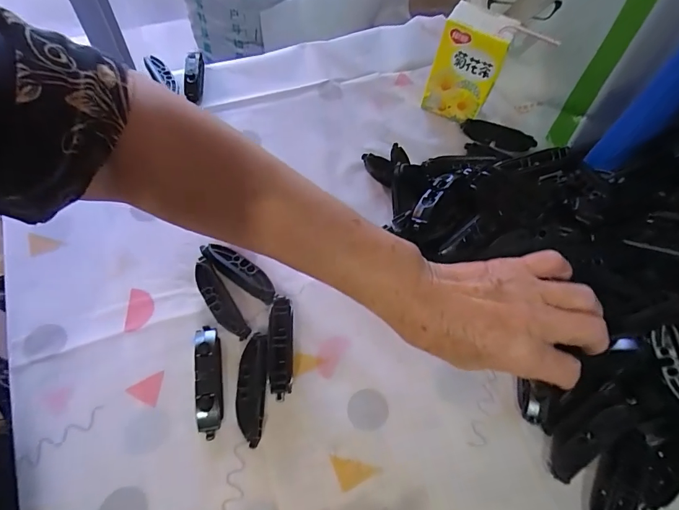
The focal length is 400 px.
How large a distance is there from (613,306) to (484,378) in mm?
110

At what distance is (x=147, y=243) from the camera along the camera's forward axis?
36.5 cm

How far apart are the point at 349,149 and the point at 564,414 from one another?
12.31 inches

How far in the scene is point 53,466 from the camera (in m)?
0.278

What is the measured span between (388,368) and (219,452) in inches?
5.61

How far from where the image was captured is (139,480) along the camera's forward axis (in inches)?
10.98

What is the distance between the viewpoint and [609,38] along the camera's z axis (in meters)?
0.386

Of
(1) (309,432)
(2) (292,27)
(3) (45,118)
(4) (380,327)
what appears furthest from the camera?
(2) (292,27)

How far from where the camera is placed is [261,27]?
2.827ft

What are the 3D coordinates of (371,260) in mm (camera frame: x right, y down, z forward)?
(21, 4, 264)

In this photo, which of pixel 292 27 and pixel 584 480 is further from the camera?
pixel 292 27

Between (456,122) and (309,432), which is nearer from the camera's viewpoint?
(309,432)

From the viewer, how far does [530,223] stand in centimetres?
33.8

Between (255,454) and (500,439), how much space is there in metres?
0.186

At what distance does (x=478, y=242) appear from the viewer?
343mm

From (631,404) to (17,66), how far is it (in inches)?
16.87

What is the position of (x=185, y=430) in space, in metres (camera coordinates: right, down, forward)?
(-0.113, 0.129, 0.297)

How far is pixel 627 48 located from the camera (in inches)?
14.97

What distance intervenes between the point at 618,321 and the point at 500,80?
0.991 ft

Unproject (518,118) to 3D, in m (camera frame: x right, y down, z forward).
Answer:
(0.206, -0.157, 0.463)

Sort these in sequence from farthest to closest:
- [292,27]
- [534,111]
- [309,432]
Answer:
[292,27], [534,111], [309,432]

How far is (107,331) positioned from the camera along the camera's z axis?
1.065 ft

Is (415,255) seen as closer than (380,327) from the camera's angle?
Yes
